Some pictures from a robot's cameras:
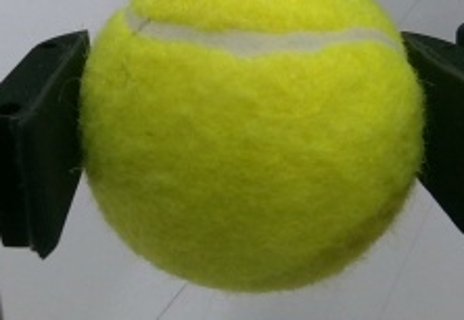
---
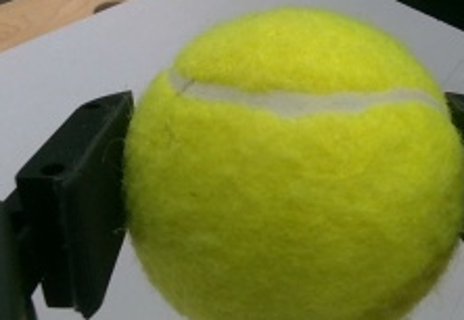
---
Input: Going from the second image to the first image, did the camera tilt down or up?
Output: down
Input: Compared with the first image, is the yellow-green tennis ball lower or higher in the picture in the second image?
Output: lower
